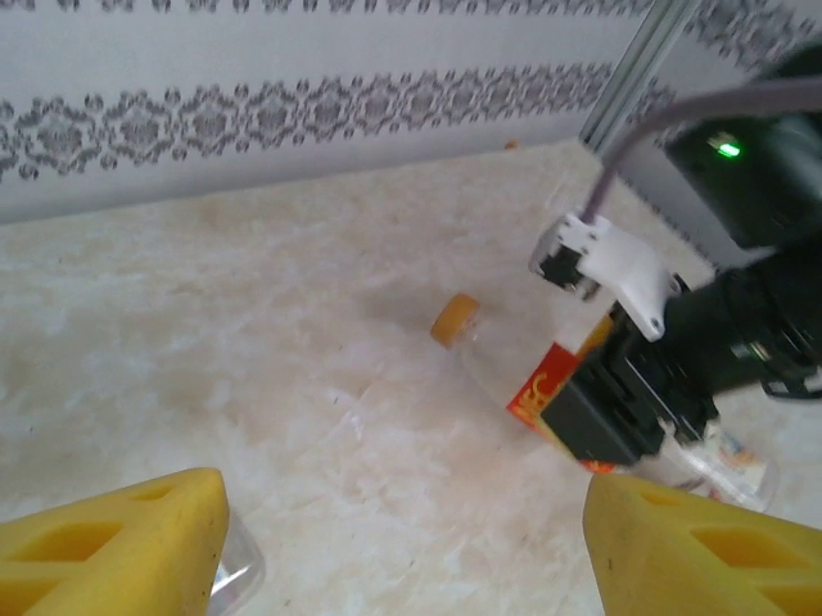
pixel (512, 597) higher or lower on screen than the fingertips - Lower
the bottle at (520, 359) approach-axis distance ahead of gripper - 33.4 cm
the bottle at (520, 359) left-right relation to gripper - Right
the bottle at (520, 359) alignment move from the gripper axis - Right by 10.6 cm, down by 17.4 cm
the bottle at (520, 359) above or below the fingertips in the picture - Above
